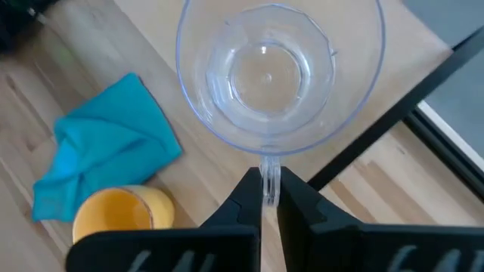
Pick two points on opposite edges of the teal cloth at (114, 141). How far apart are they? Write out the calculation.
Real size ≈ 22.4 cm
Edges: (34, 194), (161, 111)
Size in the image = √((161 - 34)² + (194 - 111)²) = 152 px
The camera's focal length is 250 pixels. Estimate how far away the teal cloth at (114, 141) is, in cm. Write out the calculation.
Depth = focal length · real size / size in the image = 250 · 22.4 / 152 = 36.8 cm
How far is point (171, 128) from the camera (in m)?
0.364
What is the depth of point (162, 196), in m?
0.326
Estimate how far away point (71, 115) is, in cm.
34.7
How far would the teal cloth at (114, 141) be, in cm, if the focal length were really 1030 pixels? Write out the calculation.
Depth = focal length · real size / size in the image = 1030 · 22.4 / 152 = 151.8 cm
